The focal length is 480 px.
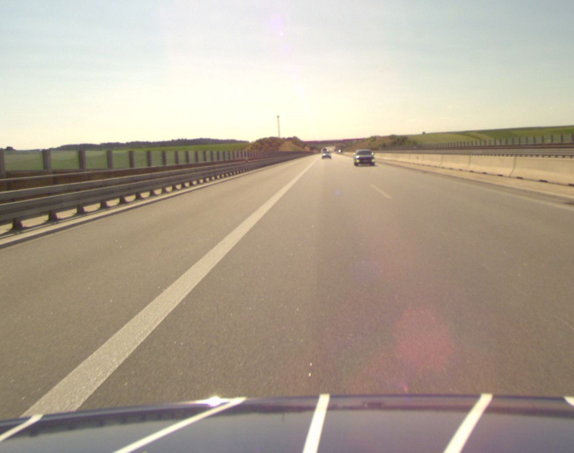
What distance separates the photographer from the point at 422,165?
34492 mm

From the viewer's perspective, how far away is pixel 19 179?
41.3 ft

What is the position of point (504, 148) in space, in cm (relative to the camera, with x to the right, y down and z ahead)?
(2587, -923, 5405)

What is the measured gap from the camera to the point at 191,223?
11868 mm

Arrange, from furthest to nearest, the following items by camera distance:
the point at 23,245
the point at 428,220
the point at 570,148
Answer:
the point at 570,148, the point at 428,220, the point at 23,245

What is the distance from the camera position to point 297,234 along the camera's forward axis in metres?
9.72

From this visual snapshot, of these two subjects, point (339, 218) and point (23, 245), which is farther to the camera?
point (339, 218)

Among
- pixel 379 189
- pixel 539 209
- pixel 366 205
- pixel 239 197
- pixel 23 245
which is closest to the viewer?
pixel 23 245

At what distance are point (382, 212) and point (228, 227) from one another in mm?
4023

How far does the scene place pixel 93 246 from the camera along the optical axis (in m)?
9.48

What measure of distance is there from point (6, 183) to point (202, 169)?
13.6 meters

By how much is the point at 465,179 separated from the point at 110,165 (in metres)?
14.9

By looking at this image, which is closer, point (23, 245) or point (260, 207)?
point (23, 245)

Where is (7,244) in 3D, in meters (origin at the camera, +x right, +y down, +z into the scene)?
(-5.24, 0.27, 9.68)

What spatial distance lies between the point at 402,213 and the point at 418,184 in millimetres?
9170

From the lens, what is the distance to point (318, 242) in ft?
28.7

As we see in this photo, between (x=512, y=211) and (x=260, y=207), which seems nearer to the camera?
(x=512, y=211)

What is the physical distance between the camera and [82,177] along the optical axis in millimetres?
15232

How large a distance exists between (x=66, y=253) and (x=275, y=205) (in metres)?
7.08

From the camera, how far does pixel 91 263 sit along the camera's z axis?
8.02 meters

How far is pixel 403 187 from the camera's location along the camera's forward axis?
19.1m

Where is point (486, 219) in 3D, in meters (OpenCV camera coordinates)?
(4.41, -0.16, 10.31)

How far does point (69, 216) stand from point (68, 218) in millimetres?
414
